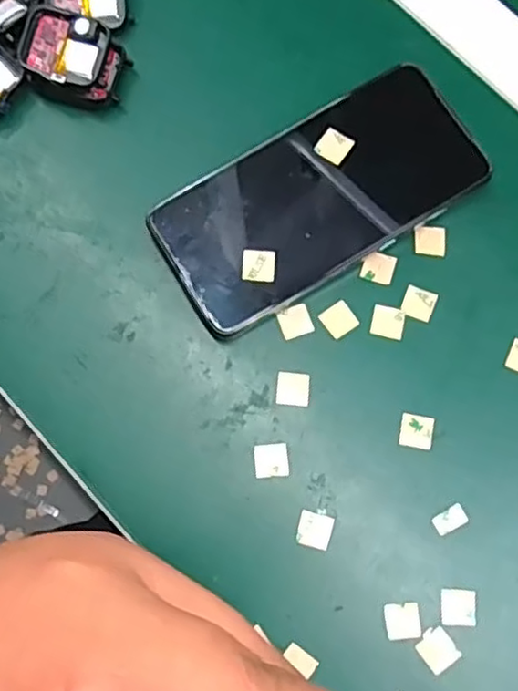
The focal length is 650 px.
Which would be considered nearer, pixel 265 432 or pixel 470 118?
pixel 265 432

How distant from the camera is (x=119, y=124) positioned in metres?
0.355

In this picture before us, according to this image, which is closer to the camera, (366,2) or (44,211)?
(44,211)

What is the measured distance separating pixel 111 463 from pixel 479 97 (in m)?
0.274

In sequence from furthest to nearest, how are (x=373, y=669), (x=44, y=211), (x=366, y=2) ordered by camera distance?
1. (x=366, y=2)
2. (x=44, y=211)
3. (x=373, y=669)

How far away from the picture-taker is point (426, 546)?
0.306 meters

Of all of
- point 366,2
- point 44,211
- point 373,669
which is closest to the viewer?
point 373,669

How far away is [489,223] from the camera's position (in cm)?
34.5

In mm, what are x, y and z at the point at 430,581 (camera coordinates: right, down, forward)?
(80, 110, 303)

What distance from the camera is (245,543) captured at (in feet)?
0.998

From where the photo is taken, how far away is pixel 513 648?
0.973 ft

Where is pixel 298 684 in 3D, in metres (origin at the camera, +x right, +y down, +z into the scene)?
(0.008, 0.068, 0.129)

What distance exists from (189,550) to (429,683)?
124mm

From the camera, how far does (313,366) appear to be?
325mm

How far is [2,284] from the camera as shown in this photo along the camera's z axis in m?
0.330

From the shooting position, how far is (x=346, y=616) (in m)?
0.298

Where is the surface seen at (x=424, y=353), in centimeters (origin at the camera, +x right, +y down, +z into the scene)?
(8.2, 0.4, 32.9)

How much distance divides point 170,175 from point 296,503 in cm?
18.5

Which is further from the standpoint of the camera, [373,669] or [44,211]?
[44,211]

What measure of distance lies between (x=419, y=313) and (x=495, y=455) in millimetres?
78

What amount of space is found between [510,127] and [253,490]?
235 millimetres

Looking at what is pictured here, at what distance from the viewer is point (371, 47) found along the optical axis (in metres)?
0.374

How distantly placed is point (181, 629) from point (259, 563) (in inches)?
7.30
